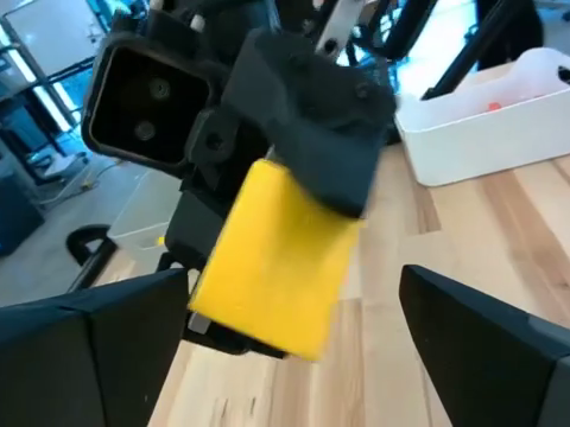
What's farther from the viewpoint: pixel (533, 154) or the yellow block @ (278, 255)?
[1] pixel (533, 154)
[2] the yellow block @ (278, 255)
[1] pixel (533, 154)
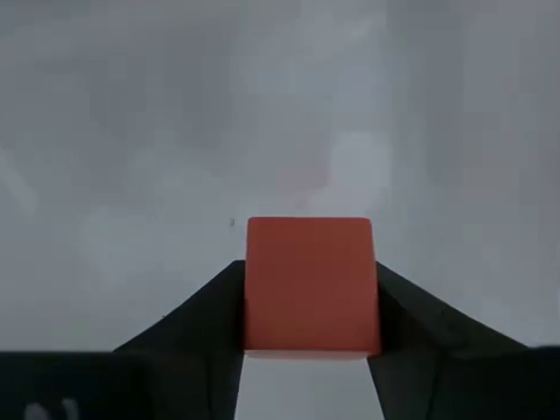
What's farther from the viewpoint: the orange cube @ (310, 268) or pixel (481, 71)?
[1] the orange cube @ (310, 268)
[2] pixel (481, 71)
[2] pixel (481, 71)
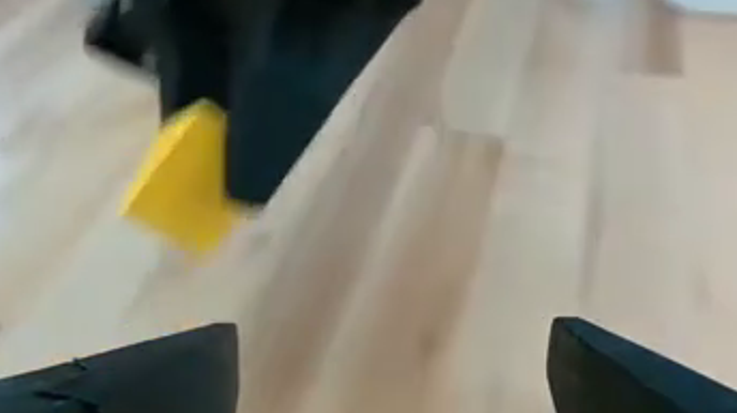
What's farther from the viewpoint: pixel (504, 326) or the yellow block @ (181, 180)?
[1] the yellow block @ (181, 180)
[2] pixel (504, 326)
[2] pixel (504, 326)
